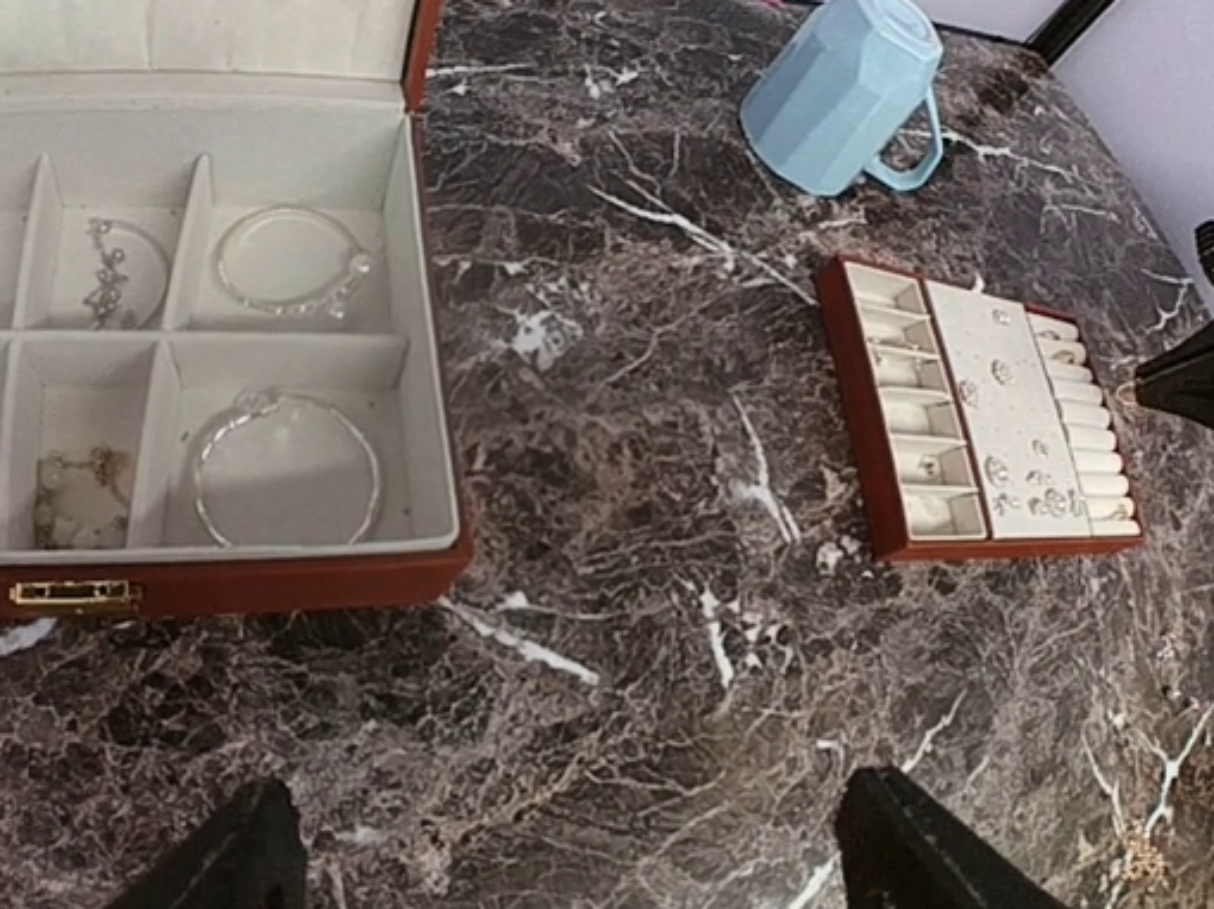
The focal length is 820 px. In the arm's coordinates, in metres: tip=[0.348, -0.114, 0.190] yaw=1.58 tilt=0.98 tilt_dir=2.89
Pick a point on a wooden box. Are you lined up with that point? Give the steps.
Wooden box: at (134, 41)
Going straight down, the gripper lands at: (384, 813)
Gap right in the image: about -0.129 m
Gap up in the image: about 0.240 m
Image right, in the arm's axes = (cos(yaw), sin(yaw)) = (cos(1.58), sin(1.58)) = (-0.009, 1.000)
Image up, in the arm's axes = (-sin(yaw), cos(yaw)) = (-1.000, -0.009)
Move = gap right * image right + gap up * image up = -0.129 * (-0.009, 1.000) + 0.240 * (-1.000, -0.009) = (-0.239, -0.131) m
Target = tip + move = (0.348, -0.114) + (-0.239, -0.131) = (0.109, -0.245) m
Length of the move = sqrt((-0.239)^2 + (-0.131)^2) = 0.273 m
Lined up (within 0.02 m)? 0.273 >= 0.02, so no
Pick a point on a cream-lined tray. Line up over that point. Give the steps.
Cream-lined tray: at (986, 441)
Going straight down, the gripper lands at: (384, 813)
Gap right in the image: about 0.283 m
Gap up in the image: about 0.162 m
Image right, in the arm's axes = (cos(yaw), sin(yaw)) = (cos(1.58), sin(1.58)) = (-0.009, 1.000)
Image up, in the arm's axes = (-sin(yaw), cos(yaw)) = (-1.000, -0.009)
Move = gap right * image right + gap up * image up = 0.283 * (-0.009, 1.000) + 0.162 * (-1.000, -0.009) = (-0.165, 0.282) m
Target = tip + move = (0.348, -0.114) + (-0.165, 0.282) = (0.183, 0.168) m
Length of the move = sqrt((-0.165)^2 + 0.282^2) = 0.327 m
Lined up already (within 0.02 m)? 0.327 >= 0.02, so no
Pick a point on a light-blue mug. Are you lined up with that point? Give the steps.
Light-blue mug: at (831, 101)
Going straight down, the gripper lands at: (384, 813)
Gap right in the image: about 0.194 m
Gap up in the image: about 0.330 m
Image right, in the arm's axes = (cos(yaw), sin(yaw)) = (cos(1.58), sin(1.58)) = (-0.009, 1.000)
Image up, in the arm's axes = (-sin(yaw), cos(yaw)) = (-1.000, -0.009)
Move = gap right * image right + gap up * image up = 0.194 * (-0.009, 1.000) + 0.330 * (-1.000, -0.009) = (-0.332, 0.191) m
Target = tip + move = (0.348, -0.114) + (-0.332, 0.191) = (0.016, 0.077) m
Length of the move = sqrt((-0.332)^2 + 0.191^2) = 0.383 m
Lined up (within 0.02 m)? 0.383 >= 0.02, so no
